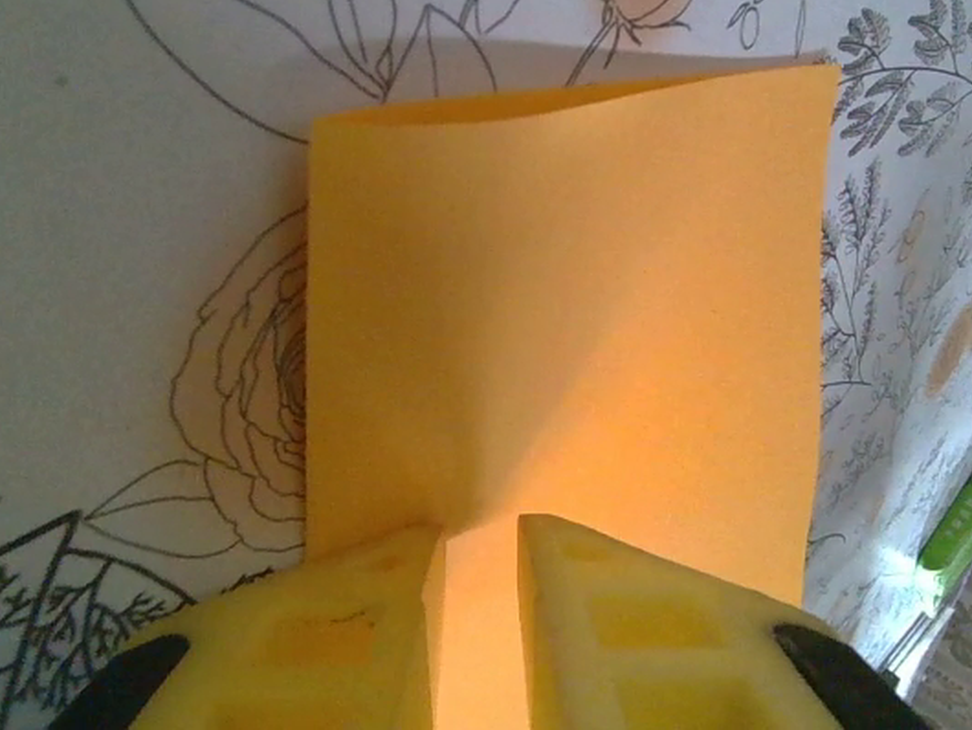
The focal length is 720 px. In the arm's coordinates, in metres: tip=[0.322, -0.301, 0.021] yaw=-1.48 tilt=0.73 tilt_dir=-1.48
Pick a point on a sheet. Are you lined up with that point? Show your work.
Sheet: at (571, 309)
Where the gripper would land if lowered straight down: (475, 548)
Offset right in the image ≈ 0.016 m
Offset up in the image ≈ 0.031 m
Image right, in the arm's axes = (cos(yaw), sin(yaw)) = (cos(-1.48), sin(-1.48)) = (0.091, -0.996)
Image up, in the arm's axes = (-sin(yaw), cos(yaw)) = (0.996, 0.091)
Move = offset right × image right + offset up × image up = 0.016 × (0.091, -0.996) + 0.031 × (0.996, 0.091) = (0.032, -0.013) m
Goal = tip + move = (0.322, -0.301) + (0.032, -0.013) = (0.354, -0.314) m
Length of the move = √(0.032² + (-0.013)²) = 0.035 m
Lined up (within 0.02 m)? 0.035 ≥ 0.02, so no
